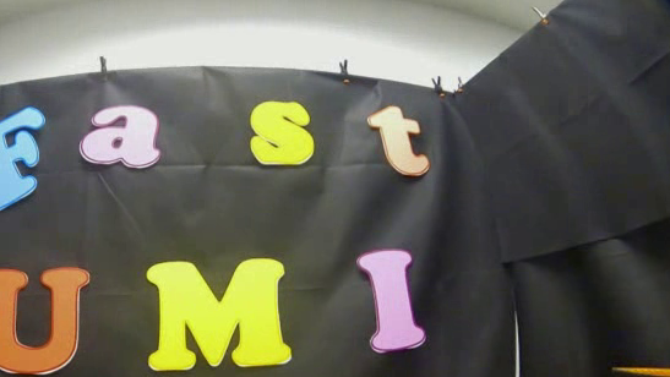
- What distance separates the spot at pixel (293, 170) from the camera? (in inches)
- 44 in
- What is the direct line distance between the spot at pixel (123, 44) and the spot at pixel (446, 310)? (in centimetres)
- 162 cm
